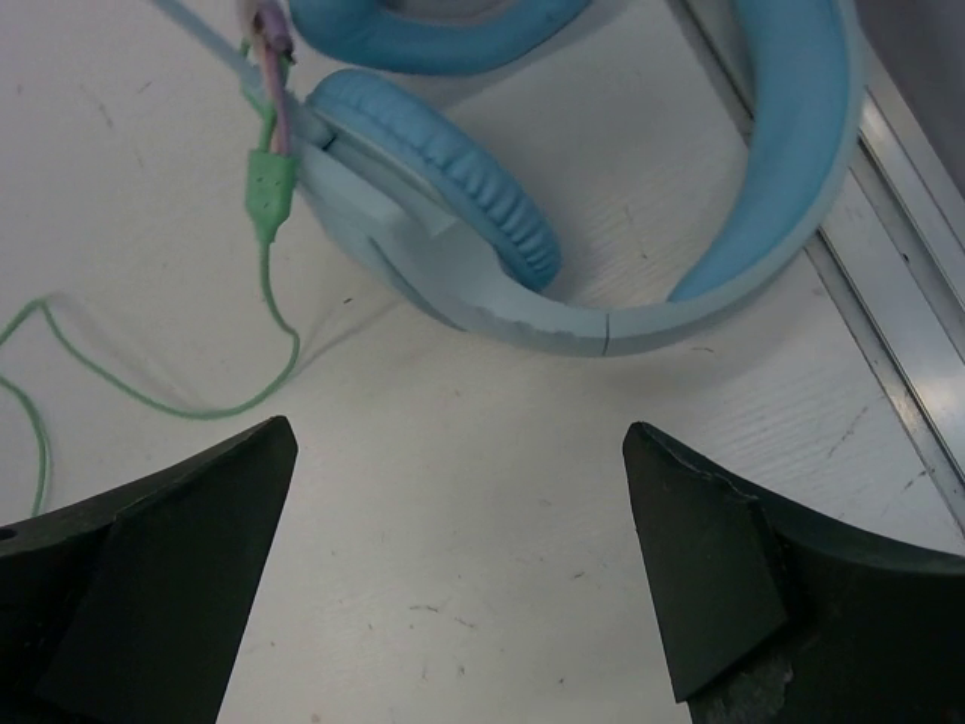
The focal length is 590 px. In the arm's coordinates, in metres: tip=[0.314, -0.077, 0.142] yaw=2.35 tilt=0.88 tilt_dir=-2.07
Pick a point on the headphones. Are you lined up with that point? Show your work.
Headphones: at (413, 199)
Going straight down, the gripper lands at: (559, 393)
Gap right in the picture: about -0.031 m
Gap up in the picture: about 0.070 m
Picture right, in the arm's axes = (cos(yaw), sin(yaw)) = (cos(2.35), sin(2.35)) = (-0.703, 0.711)
Picture up, in the arm's axes = (-sin(yaw), cos(yaw)) = (-0.711, -0.703)
Move = gap right * picture right + gap up * picture up = -0.031 * (-0.703, 0.711) + 0.070 * (-0.711, -0.703) = (-0.028, -0.071) m
Goal = tip + move = (0.314, -0.077) + (-0.028, -0.071) = (0.286, -0.148) m
Length of the move = sqrt((-0.028)^2 + (-0.071)^2) = 0.076 m
Lined up (within 0.02 m)? 0.076 >= 0.02, so no
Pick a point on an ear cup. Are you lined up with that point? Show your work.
Ear cup: at (359, 101)
Going straight down, the gripper lands at: (559, 393)
Gap right in the picture: about -0.049 m
Gap up in the picture: about 0.102 m
Picture right, in the arm's axes = (cos(yaw), sin(yaw)) = (cos(2.35), sin(2.35)) = (-0.703, 0.711)
Picture up, in the arm's axes = (-sin(yaw), cos(yaw)) = (-0.711, -0.703)
Move = gap right * picture right + gap up * picture up = -0.049 * (-0.703, 0.711) + 0.102 * (-0.711, -0.703) = (-0.038, -0.107) m
Goal = tip + move = (0.314, -0.077) + (-0.038, -0.107) = (0.276, -0.184) m
Length of the move = sqrt((-0.038)^2 + (-0.107)^2) = 0.114 m
Lined up (within 0.02 m)? 0.114 >= 0.02, so no
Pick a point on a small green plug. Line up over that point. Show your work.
Small green plug: at (273, 180)
Going straight down, the gripper lands at: (559, 393)
Gap right in the picture: about -0.074 m
Gap up in the picture: about 0.076 m
Picture right, in the arm's axes = (cos(yaw), sin(yaw)) = (cos(2.35), sin(2.35)) = (-0.703, 0.711)
Picture up, in the arm's axes = (-sin(yaw), cos(yaw)) = (-0.711, -0.703)
Move = gap right * picture right + gap up * picture up = -0.074 * (-0.703, 0.711) + 0.076 * (-0.711, -0.703) = (-0.002, -0.106) m
Goal = tip + move = (0.314, -0.077) + (-0.002, -0.106) = (0.312, -0.183) m
Length of the move = sqrt((-0.002)^2 + (-0.106)^2) = 0.106 m
Lined up before the move (within 0.02 m)? 0.106 >= 0.02, so no
